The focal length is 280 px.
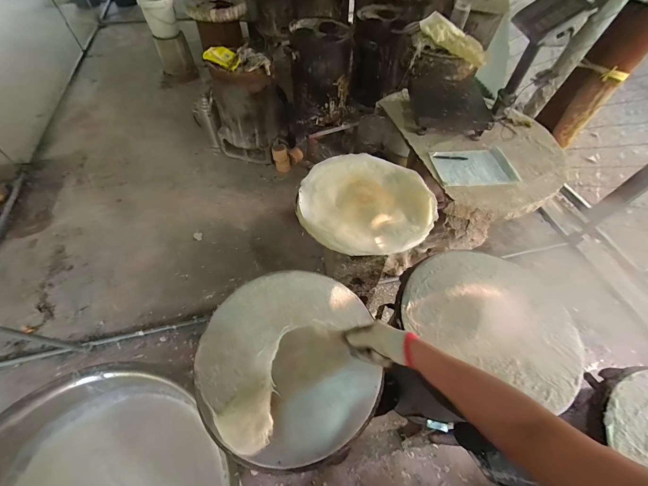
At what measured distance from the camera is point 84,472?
25.23 inches

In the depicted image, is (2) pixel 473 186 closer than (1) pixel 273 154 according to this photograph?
Yes

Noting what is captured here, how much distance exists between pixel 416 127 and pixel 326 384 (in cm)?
104.5

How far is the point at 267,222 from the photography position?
186.4 cm

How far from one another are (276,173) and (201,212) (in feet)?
1.979

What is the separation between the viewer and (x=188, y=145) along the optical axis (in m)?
2.314

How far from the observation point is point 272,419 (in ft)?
1.770

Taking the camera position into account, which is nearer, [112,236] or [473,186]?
[473,186]

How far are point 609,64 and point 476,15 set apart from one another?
0.958m

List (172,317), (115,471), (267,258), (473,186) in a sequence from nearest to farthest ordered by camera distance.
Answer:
(115,471) → (473,186) → (172,317) → (267,258)

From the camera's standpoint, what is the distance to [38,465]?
63.2 centimetres

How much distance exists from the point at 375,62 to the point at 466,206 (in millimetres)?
1441

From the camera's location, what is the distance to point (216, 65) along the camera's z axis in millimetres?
1659

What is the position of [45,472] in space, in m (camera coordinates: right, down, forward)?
(-0.615, 0.508, 0.629)

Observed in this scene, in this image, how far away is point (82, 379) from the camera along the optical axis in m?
0.619

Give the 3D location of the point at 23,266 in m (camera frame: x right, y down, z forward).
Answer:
(-1.711, 0.136, 1.622)

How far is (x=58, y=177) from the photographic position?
2.106m

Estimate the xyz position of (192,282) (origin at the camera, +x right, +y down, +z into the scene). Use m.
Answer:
(-0.725, 0.215, 1.569)

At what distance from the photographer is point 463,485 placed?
45.63 inches

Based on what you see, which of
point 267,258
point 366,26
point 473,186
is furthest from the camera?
point 366,26

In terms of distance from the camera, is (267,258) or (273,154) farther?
(273,154)

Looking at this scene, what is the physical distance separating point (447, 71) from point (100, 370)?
169.0cm

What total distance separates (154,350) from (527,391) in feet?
4.848
